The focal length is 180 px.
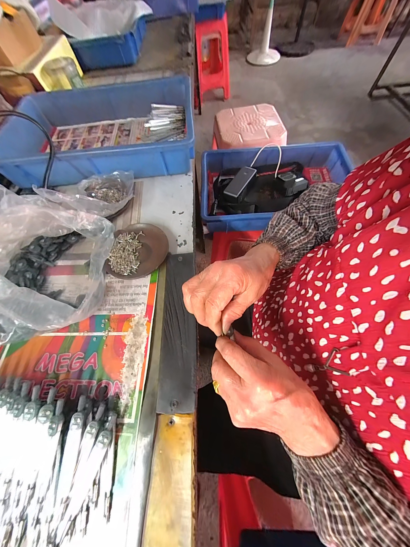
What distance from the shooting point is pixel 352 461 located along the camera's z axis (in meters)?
0.161

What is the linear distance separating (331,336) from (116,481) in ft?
0.976

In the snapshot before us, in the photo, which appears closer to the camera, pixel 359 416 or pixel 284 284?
pixel 359 416

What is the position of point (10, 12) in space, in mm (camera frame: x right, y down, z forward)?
(-523, -701, 487)

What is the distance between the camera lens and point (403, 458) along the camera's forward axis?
0.154 meters

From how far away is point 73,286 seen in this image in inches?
12.41

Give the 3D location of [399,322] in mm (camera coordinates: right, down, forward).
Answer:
(178, 45, 166)

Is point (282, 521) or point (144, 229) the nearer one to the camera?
point (144, 229)

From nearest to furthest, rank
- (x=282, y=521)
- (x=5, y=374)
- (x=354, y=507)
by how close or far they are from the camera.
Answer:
(x=354, y=507) < (x=5, y=374) < (x=282, y=521)

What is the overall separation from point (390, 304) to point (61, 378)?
15.93 inches

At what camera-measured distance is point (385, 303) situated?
17.7 cm

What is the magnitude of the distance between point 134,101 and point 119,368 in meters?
0.658

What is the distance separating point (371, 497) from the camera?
0.489 ft

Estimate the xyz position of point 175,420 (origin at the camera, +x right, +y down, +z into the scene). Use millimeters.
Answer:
(-36, 183, 225)

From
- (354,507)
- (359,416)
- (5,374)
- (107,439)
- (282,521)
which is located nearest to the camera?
(354,507)

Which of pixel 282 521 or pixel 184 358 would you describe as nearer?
pixel 184 358

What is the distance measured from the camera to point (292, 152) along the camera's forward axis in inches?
22.75

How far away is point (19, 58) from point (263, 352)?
3.140 feet

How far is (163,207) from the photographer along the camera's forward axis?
1.253 feet

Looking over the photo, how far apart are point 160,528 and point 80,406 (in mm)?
150

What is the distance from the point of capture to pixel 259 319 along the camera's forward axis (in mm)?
359

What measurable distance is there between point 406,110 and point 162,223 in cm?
251.9

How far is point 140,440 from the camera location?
0.215 meters
